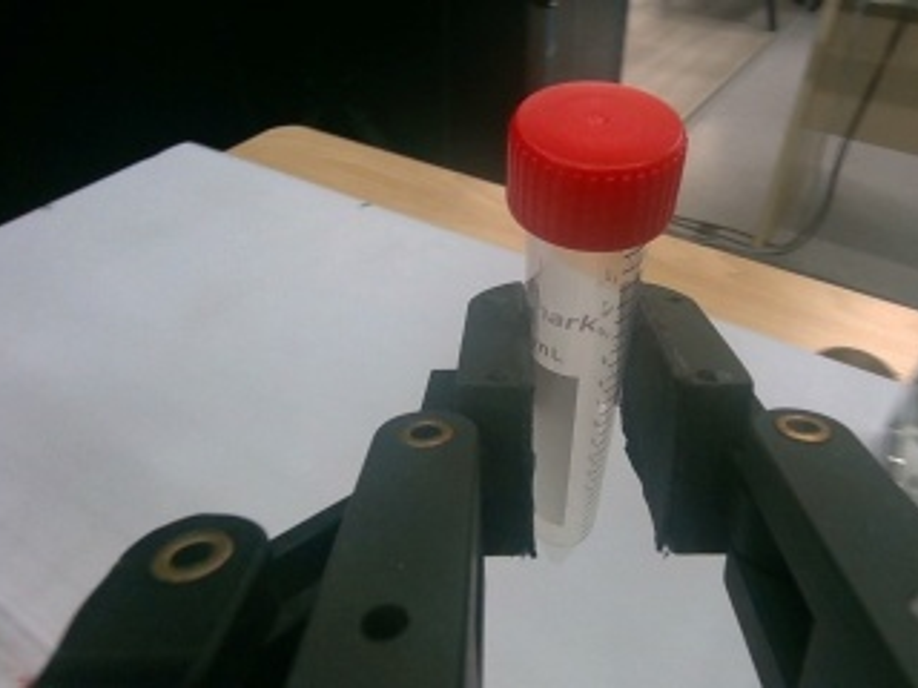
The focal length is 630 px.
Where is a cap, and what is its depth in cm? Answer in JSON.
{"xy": [595, 130], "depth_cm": 6.7}
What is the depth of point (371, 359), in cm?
34.6
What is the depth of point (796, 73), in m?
2.56
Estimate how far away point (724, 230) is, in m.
1.68
